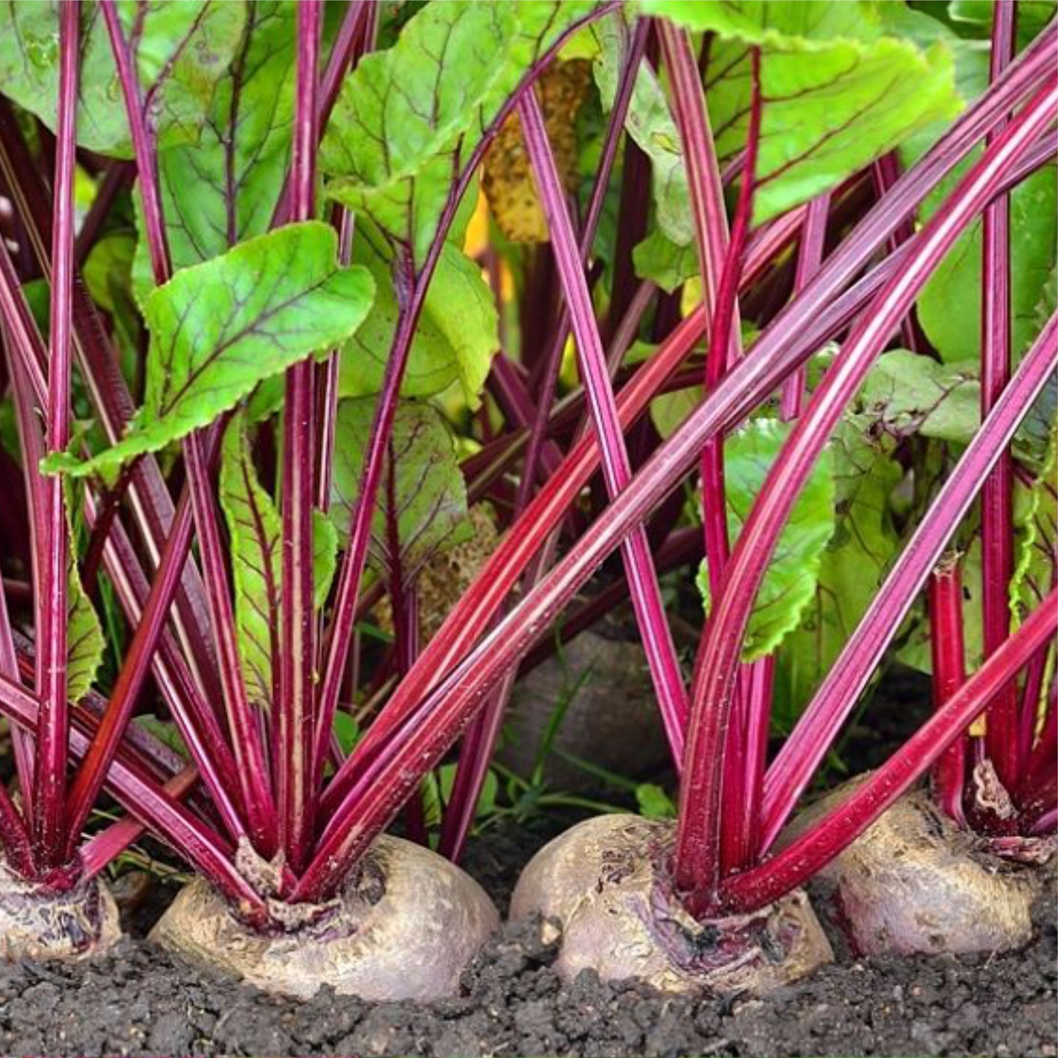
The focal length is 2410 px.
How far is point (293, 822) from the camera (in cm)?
57.3
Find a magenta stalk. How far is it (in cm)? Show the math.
Position in the image: (608, 430)
Edge pixels: (529, 96), (677, 758)
Apparent span = √((677 - 529)² + (758 - 96)²) = 678 px
Real span ≈ 16.0 cm
Distance from the camera = focal length × real span / apparent span = 2410 × 16.0 / 678 = 56.9 cm
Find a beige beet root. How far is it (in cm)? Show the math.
Position in the image: (347, 933)
Edge pixels: (153, 939), (496, 917)
Apparent span = √((496 - 153)² + (939 - 917)²) = 344 px
Real span ≈ 8.3 cm
Distance from the camera = focal length × real span / apparent span = 2410 × 8.3 / 344 = 58.1 cm
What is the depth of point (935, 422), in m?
0.607
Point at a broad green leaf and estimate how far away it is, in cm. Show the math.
Position in the image: (236, 332)
Edge pixels: (49, 469), (335, 250)
Apparent span = √((335 - 49)² + (469 - 250)²) = 360 px
Real span ≈ 7.9 cm
Distance from the camera = focal length × real span / apparent span = 2410 × 7.9 / 360 = 52.9 cm
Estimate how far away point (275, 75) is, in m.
0.599
